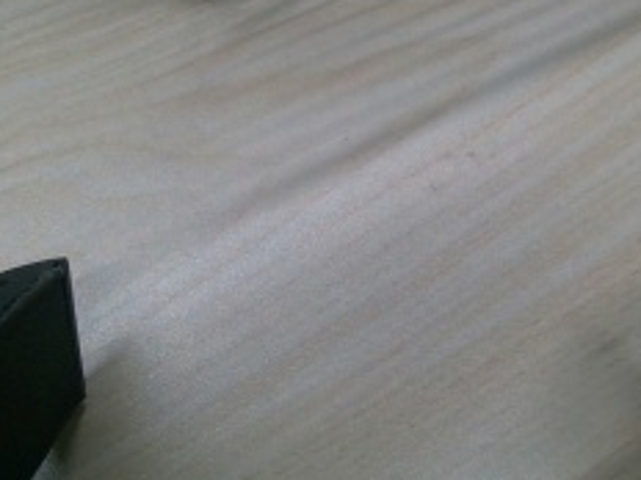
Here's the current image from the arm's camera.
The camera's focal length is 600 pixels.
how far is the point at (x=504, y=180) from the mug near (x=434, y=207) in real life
I don't see a mug.
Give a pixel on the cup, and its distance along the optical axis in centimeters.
The camera can't see the cup from here.
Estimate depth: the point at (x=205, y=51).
Approx. 13.5 cm
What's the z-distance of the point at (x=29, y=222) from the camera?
Approx. 11.6 cm
